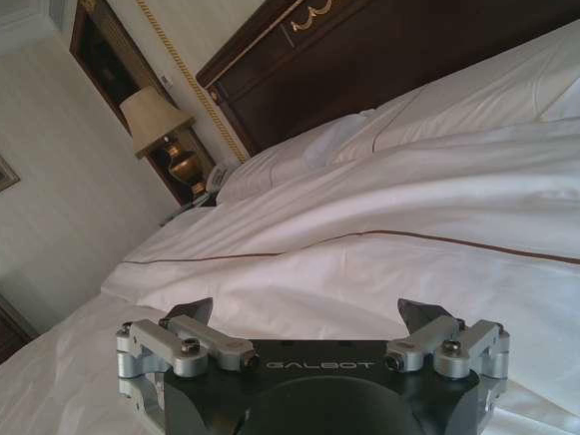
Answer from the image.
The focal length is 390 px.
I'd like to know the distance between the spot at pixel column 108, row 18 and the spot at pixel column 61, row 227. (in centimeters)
roughly 173.1 cm
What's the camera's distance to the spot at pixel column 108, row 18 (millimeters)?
Depth: 2483 mm.
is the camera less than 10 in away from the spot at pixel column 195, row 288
no
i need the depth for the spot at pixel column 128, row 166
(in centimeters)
Somewhere near 356.0 cm.
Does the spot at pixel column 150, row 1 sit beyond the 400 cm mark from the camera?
no
